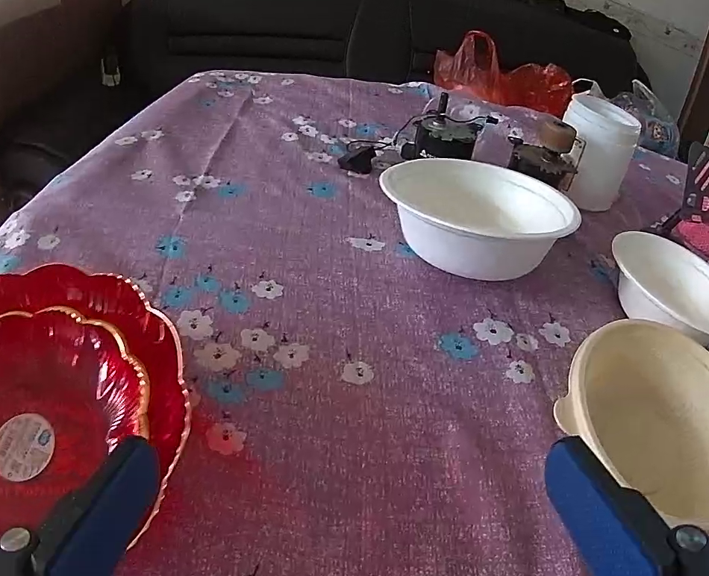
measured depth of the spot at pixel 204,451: 217mm
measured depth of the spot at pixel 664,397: 257mm
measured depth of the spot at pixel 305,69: 1323mm
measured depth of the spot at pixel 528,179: 369mm
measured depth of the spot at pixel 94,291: 235mm
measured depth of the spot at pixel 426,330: 300mm
